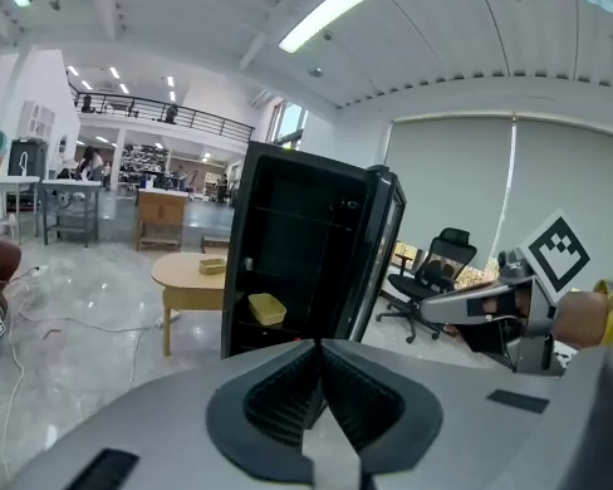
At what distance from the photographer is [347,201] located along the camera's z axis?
553mm

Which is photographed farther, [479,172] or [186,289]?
[479,172]

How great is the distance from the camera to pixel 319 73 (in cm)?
176.3

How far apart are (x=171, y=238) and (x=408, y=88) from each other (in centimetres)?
382.4

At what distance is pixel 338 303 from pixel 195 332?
104.2 centimetres

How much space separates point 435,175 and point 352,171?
213.9 cm

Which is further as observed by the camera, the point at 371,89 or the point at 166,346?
the point at 371,89

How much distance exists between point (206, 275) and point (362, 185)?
0.871 metres

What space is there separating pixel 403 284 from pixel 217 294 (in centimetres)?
160.8

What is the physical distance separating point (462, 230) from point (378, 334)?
1.363 m

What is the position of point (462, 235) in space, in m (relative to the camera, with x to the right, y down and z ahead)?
(1.587, -0.102, 1.577)

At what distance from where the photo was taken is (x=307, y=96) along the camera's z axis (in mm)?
2711

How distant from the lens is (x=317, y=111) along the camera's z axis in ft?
9.526

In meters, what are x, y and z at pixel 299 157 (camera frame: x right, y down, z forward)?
(-0.020, -0.226, 0.466)

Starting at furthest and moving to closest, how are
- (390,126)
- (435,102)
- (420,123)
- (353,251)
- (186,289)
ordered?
1. (390,126)
2. (420,123)
3. (435,102)
4. (186,289)
5. (353,251)

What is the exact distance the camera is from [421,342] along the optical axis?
144.5 centimetres

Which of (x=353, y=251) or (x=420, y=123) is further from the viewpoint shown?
(x=420, y=123)

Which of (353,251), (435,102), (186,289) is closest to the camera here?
(353,251)

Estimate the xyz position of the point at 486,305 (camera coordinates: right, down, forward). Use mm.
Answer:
(172, 59, 132)

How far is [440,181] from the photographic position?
1.883 meters

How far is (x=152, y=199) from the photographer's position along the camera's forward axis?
1884 millimetres

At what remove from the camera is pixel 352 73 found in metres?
2.038

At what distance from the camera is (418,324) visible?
1.739 m
